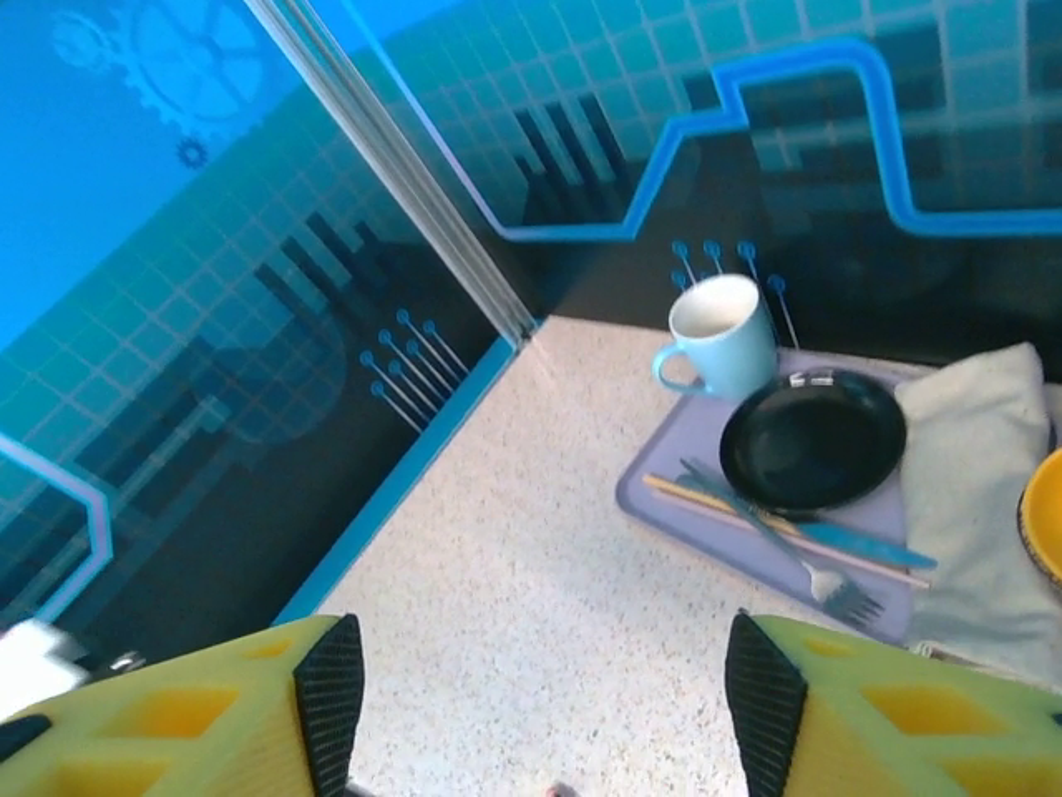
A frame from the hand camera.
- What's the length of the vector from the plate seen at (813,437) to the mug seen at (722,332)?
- About 13.0 centimetres
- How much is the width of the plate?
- About 14.7 centimetres
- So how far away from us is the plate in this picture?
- About 55.6 centimetres
